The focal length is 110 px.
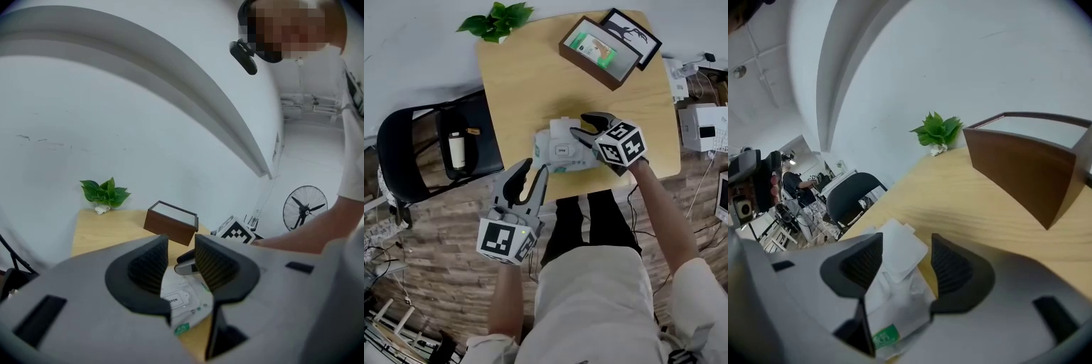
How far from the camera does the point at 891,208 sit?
0.275 meters

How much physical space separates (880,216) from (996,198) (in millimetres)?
258

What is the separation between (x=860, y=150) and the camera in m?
0.994

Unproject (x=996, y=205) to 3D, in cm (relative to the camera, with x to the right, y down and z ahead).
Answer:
(13.4, 3.7, 14.1)

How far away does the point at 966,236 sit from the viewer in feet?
0.428

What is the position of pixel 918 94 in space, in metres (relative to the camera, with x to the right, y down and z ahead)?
(0.038, -0.343, 0.351)

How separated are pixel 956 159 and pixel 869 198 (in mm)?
1720

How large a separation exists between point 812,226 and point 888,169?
368.6cm

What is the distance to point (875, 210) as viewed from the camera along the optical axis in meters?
0.309

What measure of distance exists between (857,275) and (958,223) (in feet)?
0.485

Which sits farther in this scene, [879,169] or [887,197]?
[879,169]

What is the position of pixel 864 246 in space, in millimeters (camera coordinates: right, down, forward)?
(-33, 48, 68)

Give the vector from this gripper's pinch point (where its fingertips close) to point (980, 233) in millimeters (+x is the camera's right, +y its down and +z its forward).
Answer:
(108, 17, 17)

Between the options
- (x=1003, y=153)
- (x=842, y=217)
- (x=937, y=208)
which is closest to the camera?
(x=1003, y=153)

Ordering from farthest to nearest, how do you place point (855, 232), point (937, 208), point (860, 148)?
1. point (860, 148)
2. point (855, 232)
3. point (937, 208)

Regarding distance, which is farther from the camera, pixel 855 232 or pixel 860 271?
pixel 855 232

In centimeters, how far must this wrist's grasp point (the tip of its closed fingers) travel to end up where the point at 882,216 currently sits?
17.3

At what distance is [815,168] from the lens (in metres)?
3.223

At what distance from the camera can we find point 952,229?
0.150m

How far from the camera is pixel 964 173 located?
0.245 m

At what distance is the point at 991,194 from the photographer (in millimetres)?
160

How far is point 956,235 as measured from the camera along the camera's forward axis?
139 millimetres

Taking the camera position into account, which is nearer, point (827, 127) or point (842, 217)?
point (842, 217)

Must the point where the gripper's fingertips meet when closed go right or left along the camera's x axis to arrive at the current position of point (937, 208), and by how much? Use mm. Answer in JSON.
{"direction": "right", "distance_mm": 65}

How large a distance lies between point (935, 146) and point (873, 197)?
63.21 inches

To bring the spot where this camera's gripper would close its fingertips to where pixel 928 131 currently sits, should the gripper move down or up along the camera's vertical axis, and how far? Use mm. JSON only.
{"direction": "up", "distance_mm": 232}

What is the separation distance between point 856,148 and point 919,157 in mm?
809
